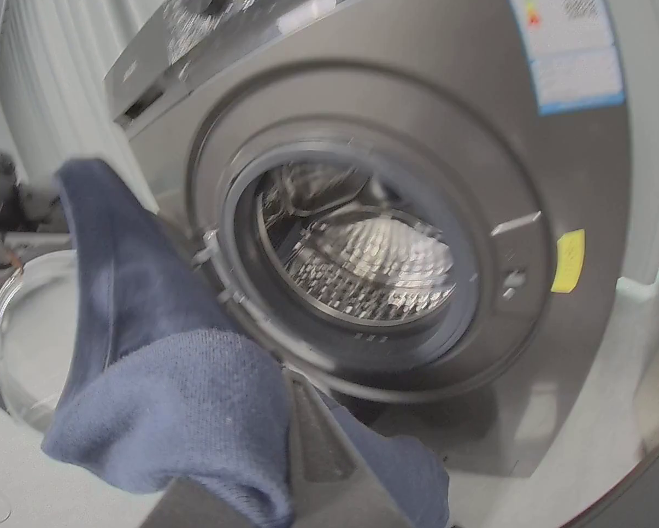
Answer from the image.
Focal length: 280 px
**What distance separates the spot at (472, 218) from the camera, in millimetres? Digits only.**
235

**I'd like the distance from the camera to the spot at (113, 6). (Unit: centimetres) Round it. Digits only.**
64

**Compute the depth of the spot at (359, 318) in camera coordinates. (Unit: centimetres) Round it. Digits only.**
48

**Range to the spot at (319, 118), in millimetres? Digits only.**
237

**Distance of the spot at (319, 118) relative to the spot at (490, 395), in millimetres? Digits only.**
370

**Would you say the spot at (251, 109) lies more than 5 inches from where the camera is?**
yep

